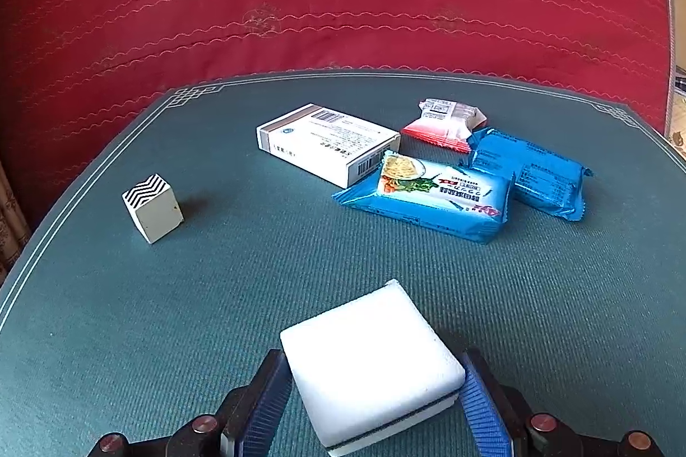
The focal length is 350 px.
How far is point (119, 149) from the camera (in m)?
0.296
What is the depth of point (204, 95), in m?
0.387
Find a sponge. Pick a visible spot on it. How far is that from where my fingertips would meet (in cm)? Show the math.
Where the fingertips would meet: pixel (375, 356), depth ≈ 13.1 cm
Sponge: pixel (369, 365), depth ≈ 10.7 cm
Forward = object depth - fingertip depth = 10.7 - 13.1 = -2.4 cm
Right of the fingertips ≈ -0.2 cm
Down from the fingertips ≈ -0.3 cm
Distance = √(forward² + right² + down²) = √((-2.4)² + (-0.2)² + (-0.3)²) = 2.4 cm
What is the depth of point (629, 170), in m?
0.288
